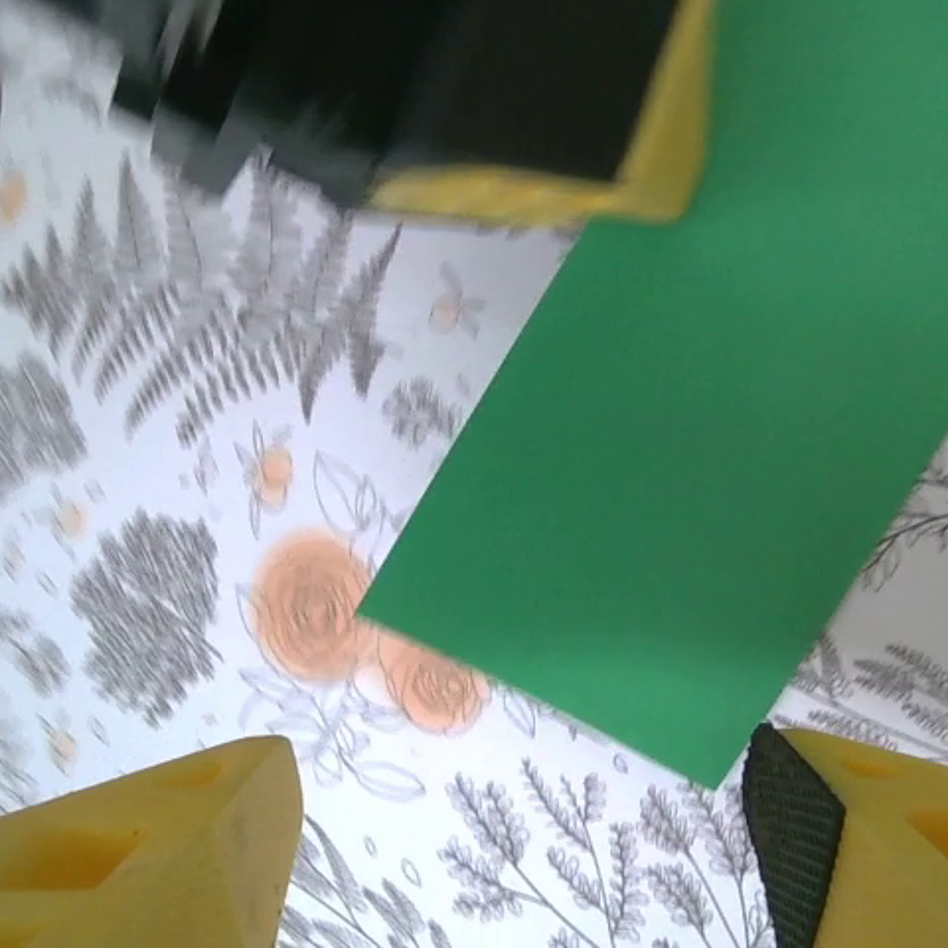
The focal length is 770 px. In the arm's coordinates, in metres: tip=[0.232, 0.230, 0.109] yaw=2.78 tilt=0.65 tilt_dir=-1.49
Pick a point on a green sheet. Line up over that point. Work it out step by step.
Green sheet: pixel (731, 386)
Going straight down, the gripper lands at: (645, 679)
Offset right in the image ≈ 0.023 m
Offset up in the image ≈ 0.067 m
Image right, in the arm's axes = (cos(yaw), sin(yaw)) = (cos(2.78), sin(2.78)) = (-0.935, 0.354)
Image up, in the arm's axes = (-sin(yaw), cos(yaw)) = (-0.354, -0.935)
Move = offset right × image right + offset up × image up = 0.023 × (-0.935, 0.354) + 0.067 × (-0.354, -0.935) = (-0.045, -0.055) m
Target = tip + move = (0.232, 0.230) + (-0.045, -0.055) = (0.187, 0.175) m
Distance to move = √((-0.045)² + (-0.055)²) = 0.071 m
Lined up before moving (within 0.02 m)? 0.071 ≥ 0.02, so no
